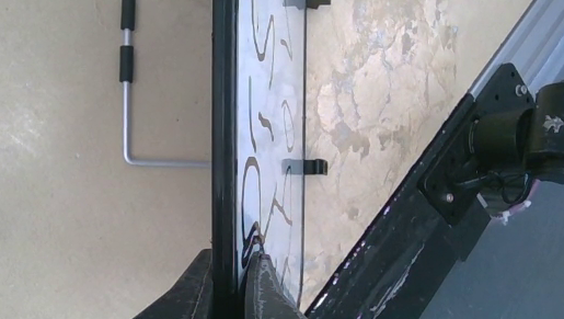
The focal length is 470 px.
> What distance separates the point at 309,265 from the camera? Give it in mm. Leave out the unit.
430
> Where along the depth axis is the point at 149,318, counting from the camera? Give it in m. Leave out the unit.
0.088
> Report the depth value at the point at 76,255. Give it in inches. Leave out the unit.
12.9
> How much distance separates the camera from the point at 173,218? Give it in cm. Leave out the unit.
36.5
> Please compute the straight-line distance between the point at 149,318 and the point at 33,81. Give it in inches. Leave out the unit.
11.2
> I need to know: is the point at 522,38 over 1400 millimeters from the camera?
no
